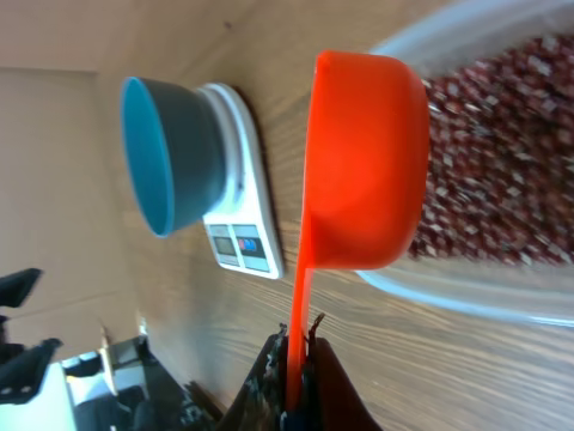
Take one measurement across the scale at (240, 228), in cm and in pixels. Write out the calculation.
Physical size ≈ 21.5 cm
Edge pixels: (212, 84), (249, 273)
Apparent size = √((249 - 212)² + (273 - 84)²) = 193 px
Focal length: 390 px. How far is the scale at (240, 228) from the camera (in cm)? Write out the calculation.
Distance = focal length × physical size / apparent size = 390 × 21.5 / 193 = 43.4 cm
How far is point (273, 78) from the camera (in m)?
0.370
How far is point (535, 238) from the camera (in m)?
0.167
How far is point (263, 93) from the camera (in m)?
0.389
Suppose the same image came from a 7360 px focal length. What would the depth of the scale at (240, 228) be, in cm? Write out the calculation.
Distance = focal length × physical size / apparent size = 7360 × 21.5 / 193 = 819.9 cm
